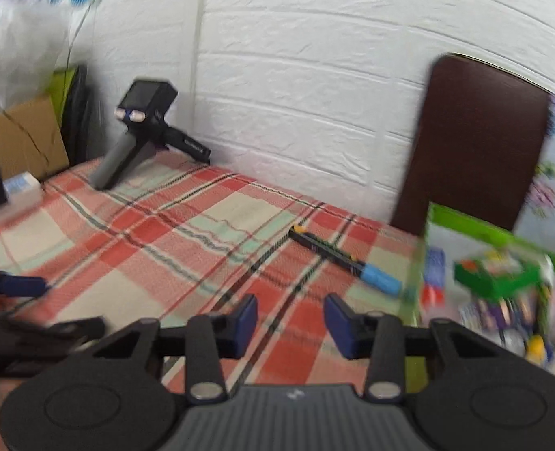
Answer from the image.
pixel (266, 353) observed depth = 204 millimetres
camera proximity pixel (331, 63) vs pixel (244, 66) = Pixel (331, 63)
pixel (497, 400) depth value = 42 millimetres
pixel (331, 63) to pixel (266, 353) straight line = 355 millimetres
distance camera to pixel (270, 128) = 440 millimetres
